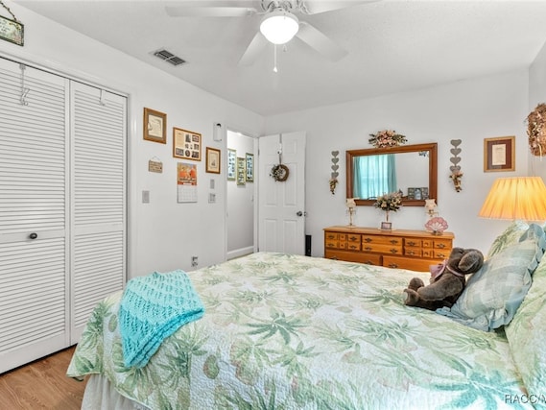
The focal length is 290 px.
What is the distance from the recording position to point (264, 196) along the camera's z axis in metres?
4.55

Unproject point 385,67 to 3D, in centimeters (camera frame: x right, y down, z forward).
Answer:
(112, -137, 293)

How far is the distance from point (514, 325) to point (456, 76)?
9.94 feet

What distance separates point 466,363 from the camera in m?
0.91

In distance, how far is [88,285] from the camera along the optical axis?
2.46 meters

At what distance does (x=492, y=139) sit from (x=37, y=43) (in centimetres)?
425

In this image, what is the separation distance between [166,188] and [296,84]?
189 cm

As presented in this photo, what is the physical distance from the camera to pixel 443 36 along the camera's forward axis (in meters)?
2.37

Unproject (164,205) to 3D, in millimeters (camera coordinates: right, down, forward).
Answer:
(-1170, 10, 3113)

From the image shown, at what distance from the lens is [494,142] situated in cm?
315

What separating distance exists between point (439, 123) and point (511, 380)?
323 cm

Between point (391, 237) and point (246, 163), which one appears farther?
point (246, 163)

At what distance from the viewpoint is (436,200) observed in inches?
136

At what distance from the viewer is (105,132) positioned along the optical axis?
2.58 metres

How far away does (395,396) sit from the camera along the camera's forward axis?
806 mm

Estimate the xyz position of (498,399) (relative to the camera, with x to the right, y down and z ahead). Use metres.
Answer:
(0.60, 0.52, 0.78)

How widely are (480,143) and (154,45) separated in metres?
3.45

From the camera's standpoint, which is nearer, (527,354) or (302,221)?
(527,354)

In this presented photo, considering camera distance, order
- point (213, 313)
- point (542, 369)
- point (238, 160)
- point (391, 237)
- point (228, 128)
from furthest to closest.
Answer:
1. point (238, 160)
2. point (228, 128)
3. point (391, 237)
4. point (213, 313)
5. point (542, 369)

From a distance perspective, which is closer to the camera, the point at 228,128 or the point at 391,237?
the point at 391,237

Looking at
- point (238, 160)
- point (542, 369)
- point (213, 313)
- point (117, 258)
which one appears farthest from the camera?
point (238, 160)

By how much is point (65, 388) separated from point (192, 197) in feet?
6.80

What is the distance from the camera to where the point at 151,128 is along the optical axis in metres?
2.95
